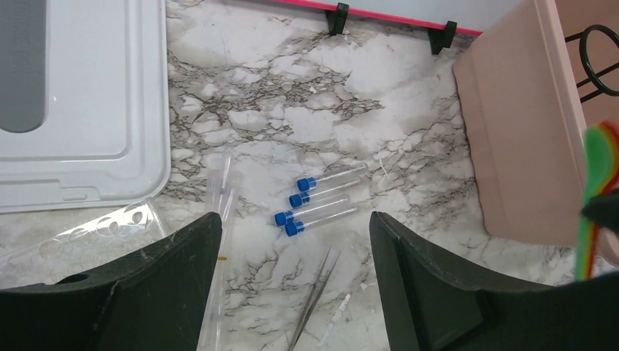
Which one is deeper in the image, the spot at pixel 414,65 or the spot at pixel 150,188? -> The spot at pixel 414,65
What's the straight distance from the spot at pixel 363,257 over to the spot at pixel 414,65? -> 25 centimetres
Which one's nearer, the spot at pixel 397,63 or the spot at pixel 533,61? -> The spot at pixel 533,61
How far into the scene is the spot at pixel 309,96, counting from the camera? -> 35 centimetres
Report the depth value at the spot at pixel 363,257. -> 34 centimetres
